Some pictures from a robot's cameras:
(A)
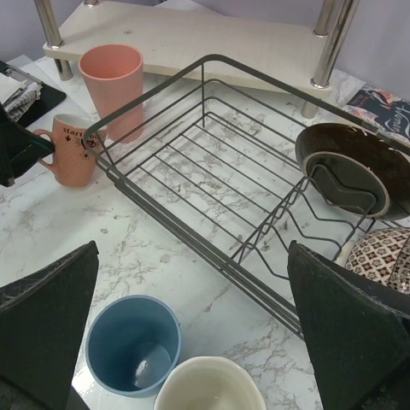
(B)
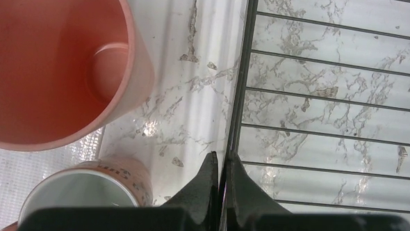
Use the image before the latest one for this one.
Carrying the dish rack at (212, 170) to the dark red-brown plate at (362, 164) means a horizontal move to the right in the frame.
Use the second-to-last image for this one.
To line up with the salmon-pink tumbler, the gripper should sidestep left.
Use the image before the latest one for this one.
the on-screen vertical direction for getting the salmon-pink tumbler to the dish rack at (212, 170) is down
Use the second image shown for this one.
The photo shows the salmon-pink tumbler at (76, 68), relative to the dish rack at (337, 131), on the left.
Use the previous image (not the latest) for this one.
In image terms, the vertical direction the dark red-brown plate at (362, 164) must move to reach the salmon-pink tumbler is up.
